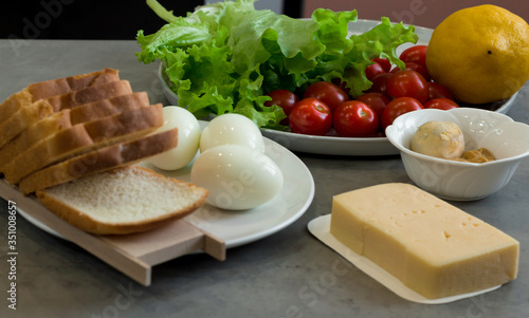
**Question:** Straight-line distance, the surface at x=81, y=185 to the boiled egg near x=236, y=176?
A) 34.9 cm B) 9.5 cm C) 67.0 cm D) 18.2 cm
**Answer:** B

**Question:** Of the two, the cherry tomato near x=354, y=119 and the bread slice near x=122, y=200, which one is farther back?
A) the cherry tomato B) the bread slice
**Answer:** A

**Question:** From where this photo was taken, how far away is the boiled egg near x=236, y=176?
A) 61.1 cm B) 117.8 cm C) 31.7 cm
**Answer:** A

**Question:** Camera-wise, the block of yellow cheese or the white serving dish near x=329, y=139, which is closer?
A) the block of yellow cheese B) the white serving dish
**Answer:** A

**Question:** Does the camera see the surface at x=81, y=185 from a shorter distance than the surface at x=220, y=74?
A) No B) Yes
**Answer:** B

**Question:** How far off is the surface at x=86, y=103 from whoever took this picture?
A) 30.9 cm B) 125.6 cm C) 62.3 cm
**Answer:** C

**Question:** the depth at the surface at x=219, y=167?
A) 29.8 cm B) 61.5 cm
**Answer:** B

